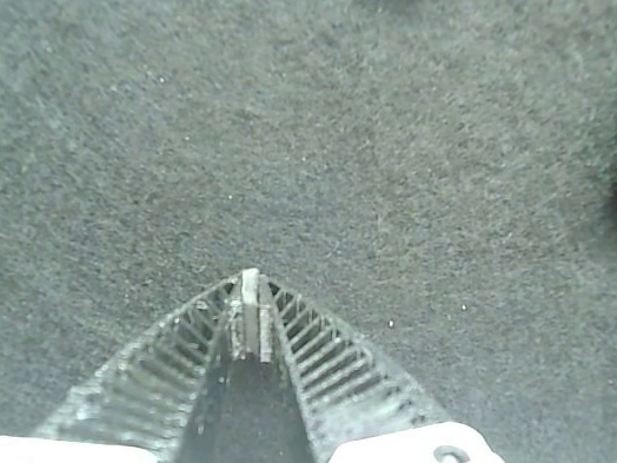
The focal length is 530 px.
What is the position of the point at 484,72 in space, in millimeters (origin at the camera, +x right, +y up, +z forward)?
(39, 35, 119)

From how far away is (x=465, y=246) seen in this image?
12.4 cm

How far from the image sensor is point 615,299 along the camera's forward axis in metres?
0.125

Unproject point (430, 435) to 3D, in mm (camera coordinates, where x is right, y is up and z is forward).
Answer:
(18, -30, 80)

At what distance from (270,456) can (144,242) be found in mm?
58

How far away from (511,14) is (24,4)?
0.355 ft

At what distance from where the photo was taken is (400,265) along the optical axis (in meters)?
0.124

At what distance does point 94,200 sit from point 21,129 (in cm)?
2.3

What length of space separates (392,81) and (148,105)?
0.055m

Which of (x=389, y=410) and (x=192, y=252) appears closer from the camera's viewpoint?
(x=389, y=410)

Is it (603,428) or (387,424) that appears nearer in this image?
(387,424)

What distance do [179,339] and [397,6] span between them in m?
0.084

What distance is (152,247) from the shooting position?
123mm

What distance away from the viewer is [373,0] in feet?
0.385

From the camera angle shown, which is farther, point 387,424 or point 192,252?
point 192,252

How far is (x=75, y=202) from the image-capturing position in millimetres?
122

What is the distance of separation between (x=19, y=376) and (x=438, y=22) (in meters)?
0.126

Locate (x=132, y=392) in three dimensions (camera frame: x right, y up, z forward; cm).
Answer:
(-2.9, -2.6, 8.9)

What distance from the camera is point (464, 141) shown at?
121 mm

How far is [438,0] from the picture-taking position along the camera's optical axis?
0.385ft

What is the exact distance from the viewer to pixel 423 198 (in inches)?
4.83
